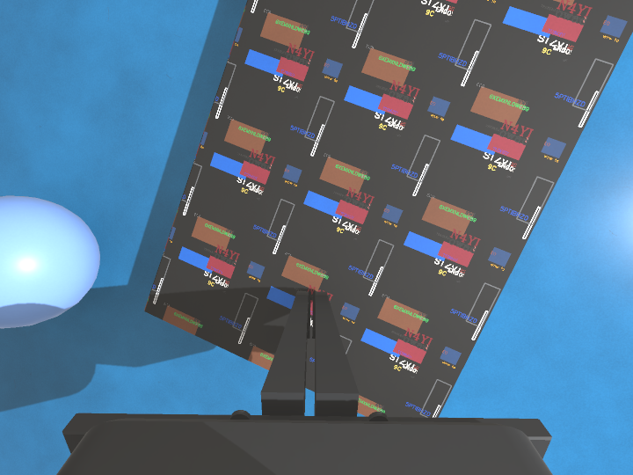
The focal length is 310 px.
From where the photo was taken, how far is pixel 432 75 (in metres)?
0.138

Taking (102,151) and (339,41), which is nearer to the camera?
(339,41)

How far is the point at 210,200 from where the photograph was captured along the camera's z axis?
6.23 inches

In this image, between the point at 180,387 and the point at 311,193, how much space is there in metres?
0.146

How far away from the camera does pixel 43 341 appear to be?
205 mm

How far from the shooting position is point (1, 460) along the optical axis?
0.219 metres

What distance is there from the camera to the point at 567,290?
0.513 ft

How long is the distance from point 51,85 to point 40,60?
0.053 feet

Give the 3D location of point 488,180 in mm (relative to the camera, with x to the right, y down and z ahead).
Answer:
(76, -25, 139)

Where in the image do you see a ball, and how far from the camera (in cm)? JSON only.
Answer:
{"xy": [42, 260], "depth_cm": 14.3}

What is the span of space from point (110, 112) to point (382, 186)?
6.45 inches

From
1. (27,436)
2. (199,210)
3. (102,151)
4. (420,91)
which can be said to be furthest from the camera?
(27,436)

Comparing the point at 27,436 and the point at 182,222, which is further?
the point at 27,436

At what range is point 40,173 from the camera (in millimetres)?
194

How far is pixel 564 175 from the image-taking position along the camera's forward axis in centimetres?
15.2

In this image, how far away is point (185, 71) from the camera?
0.175 meters

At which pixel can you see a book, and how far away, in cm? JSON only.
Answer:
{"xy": [381, 177], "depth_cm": 14.5}

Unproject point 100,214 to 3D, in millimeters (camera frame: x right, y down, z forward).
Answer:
(-131, -14, 191)

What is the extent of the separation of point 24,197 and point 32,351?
0.115 meters
